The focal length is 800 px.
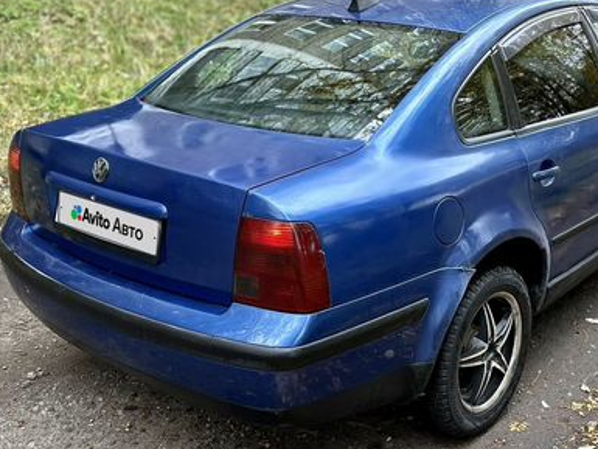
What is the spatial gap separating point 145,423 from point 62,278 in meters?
0.68

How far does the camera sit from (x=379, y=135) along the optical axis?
8.69 ft

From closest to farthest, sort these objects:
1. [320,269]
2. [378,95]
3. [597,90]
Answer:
1. [320,269]
2. [378,95]
3. [597,90]

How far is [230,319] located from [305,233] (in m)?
0.35

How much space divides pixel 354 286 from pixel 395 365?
36cm

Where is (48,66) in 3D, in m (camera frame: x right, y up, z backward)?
(-2.22, 1.42, -7.48)

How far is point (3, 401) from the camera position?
10.9ft

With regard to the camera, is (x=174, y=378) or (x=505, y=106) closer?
(x=174, y=378)

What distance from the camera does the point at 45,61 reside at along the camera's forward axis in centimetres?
753

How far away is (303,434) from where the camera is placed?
3.07 meters

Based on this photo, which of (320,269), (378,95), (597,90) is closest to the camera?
(320,269)

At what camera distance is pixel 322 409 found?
8.16 feet

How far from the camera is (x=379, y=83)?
2915mm

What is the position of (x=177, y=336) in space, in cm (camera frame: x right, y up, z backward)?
(-36, -34, -249)

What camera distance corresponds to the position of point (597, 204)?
3.45 meters

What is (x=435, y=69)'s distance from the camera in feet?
9.46

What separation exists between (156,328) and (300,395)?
1.63 feet

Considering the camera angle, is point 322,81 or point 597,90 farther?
point 597,90

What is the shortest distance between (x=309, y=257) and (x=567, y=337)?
6.27ft

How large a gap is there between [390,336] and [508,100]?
3.68 ft

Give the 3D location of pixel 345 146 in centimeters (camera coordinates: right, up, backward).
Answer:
(15, 25, -261)

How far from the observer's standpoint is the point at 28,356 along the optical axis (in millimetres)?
3650

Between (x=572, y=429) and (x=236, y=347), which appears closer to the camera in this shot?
(x=236, y=347)
